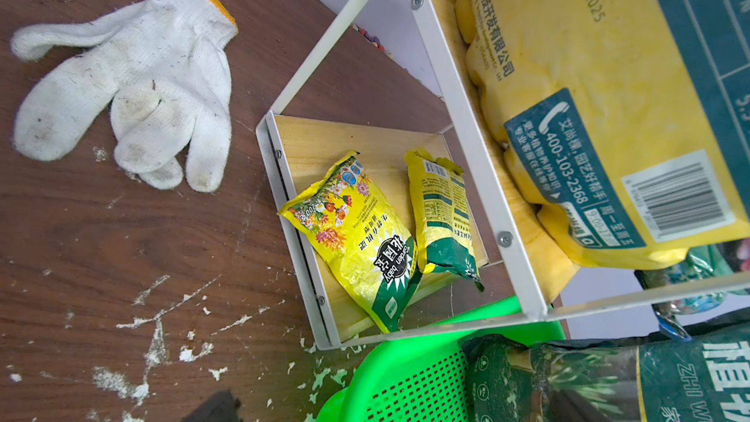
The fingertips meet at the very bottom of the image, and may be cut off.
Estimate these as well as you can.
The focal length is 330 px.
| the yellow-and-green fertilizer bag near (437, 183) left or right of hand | Right. |
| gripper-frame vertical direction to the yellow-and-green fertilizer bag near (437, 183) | Down. |
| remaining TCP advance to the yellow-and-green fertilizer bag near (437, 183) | 11.9 in. |
